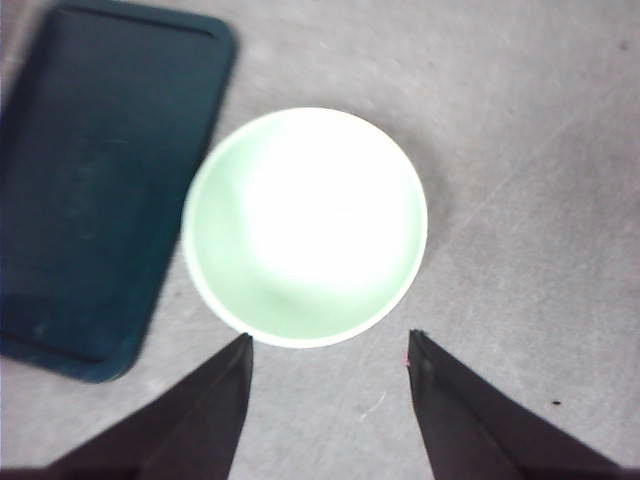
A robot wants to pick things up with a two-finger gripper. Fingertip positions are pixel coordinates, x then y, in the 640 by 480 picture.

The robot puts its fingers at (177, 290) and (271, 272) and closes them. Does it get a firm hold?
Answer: Yes

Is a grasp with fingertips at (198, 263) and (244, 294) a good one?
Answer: No

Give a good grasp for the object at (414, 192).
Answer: [[195, 292], [247, 264]]

